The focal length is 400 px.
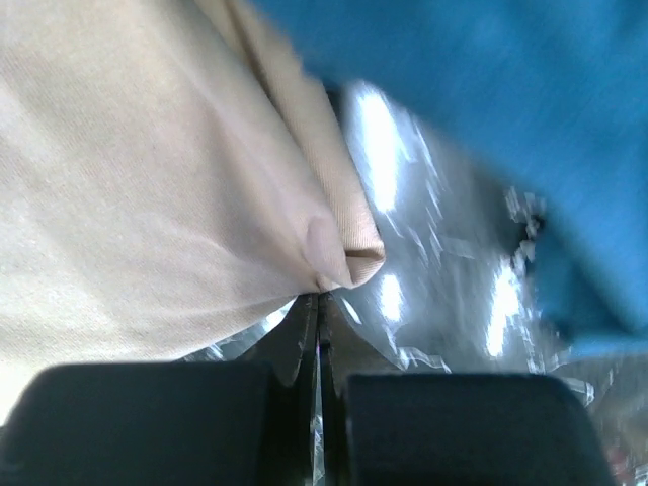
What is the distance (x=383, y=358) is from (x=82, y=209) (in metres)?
0.087

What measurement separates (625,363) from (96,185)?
24.6 cm

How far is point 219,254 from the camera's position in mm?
119

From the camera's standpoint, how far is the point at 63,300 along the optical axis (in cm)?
12.0

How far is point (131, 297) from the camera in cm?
12.1

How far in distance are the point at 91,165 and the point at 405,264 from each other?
0.105 meters

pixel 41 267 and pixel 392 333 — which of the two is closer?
pixel 41 267

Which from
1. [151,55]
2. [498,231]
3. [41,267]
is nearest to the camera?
[151,55]

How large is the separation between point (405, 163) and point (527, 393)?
0.097 metres

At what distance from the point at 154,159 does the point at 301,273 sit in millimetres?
56

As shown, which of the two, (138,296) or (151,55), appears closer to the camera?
(151,55)

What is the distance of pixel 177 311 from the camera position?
0.125 m

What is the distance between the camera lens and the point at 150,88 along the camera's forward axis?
9.5 centimetres

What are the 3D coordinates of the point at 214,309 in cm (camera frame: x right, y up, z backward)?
(-3.6, -2.0, -12.6)

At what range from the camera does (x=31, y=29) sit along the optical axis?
0.090m

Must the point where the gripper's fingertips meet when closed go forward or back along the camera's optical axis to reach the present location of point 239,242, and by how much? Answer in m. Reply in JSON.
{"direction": "back", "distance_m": 0.029}

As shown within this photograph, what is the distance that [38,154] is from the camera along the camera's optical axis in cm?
9.8

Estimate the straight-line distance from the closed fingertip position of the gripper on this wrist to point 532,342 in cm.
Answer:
10.7

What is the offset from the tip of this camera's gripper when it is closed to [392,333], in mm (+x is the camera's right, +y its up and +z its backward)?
(31, -18, -21)

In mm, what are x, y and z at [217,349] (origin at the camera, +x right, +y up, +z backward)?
(-43, -41, -156)

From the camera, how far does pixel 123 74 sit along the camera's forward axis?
0.092 meters

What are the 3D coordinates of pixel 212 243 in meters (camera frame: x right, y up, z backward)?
(-0.033, 0.001, -0.116)

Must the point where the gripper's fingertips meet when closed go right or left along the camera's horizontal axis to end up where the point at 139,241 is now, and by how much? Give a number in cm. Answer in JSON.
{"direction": "left", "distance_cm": 5.1}

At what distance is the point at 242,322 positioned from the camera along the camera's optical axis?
0.424 ft

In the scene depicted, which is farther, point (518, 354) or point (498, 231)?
point (518, 354)

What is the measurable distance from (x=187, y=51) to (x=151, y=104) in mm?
16

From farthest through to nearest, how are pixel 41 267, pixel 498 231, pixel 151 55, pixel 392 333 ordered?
pixel 392 333 → pixel 498 231 → pixel 41 267 → pixel 151 55
